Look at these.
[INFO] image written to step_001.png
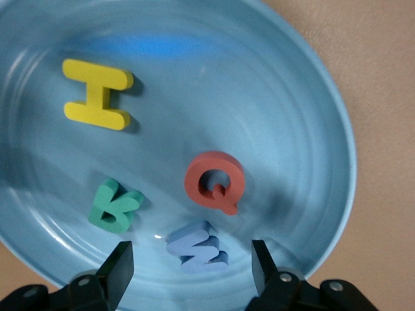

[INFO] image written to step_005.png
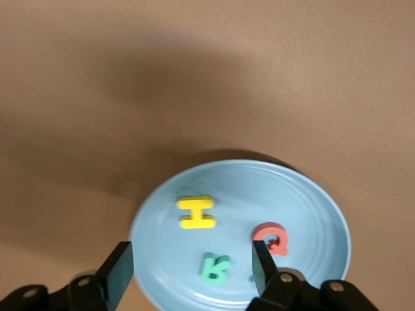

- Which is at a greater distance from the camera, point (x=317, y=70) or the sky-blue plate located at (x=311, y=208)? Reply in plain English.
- It's the sky-blue plate located at (x=311, y=208).
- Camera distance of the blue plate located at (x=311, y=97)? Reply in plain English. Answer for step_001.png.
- 108 millimeters.
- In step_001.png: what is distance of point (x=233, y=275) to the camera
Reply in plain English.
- 166 millimeters or so.
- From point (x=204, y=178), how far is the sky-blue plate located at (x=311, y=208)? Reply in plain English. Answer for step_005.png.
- My estimate is 101 millimeters.
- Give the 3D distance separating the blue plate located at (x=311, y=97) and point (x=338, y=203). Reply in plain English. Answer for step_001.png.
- It comes to 53 millimeters.
